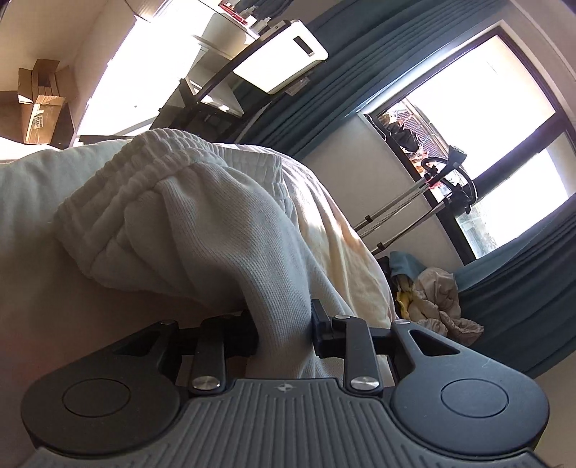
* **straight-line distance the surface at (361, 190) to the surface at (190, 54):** 1.2 meters
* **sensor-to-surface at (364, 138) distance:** 1.5 meters
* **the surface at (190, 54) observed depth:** 0.8 meters
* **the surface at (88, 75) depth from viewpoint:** 0.6 meters
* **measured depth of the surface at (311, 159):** 1.7 meters
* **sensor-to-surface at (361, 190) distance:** 1.6 meters
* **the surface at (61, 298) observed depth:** 0.1 meters
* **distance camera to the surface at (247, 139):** 1.7 meters
